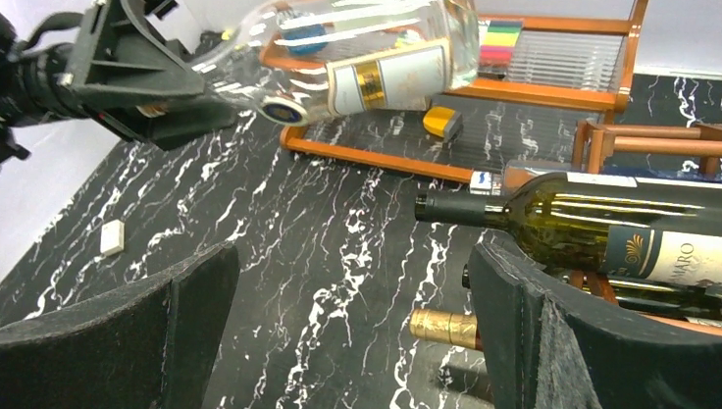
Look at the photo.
Estimate the camera's range to the spot at column 134, row 215.
=> It's 29.8 inches away.
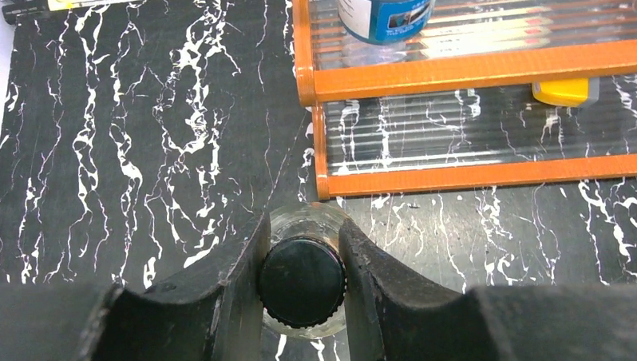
Estimate the camera's range to the spot at column 405, row 171.
=> It's 13.7 inches away.
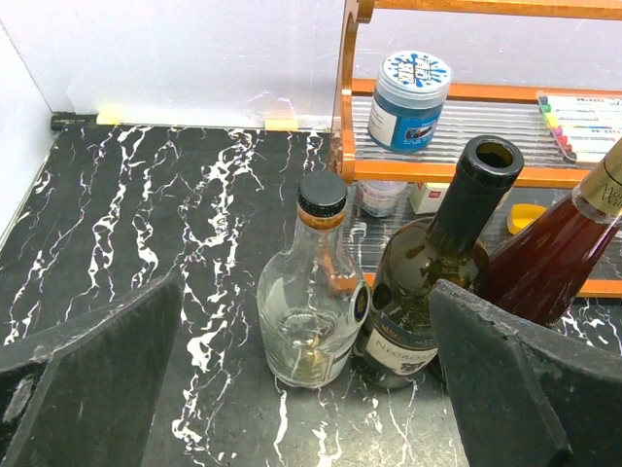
Estimate the camera's range to the spot at column 603, row 330.
=> It's 18.5 inches away.
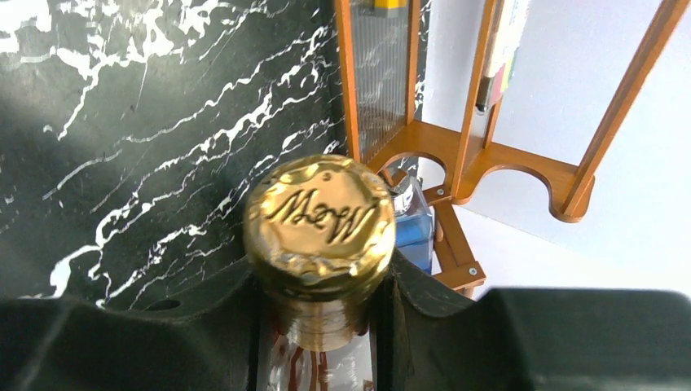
Estimate the camera's range to the spot at column 66, row 132.
=> It's 8.4 inches away.
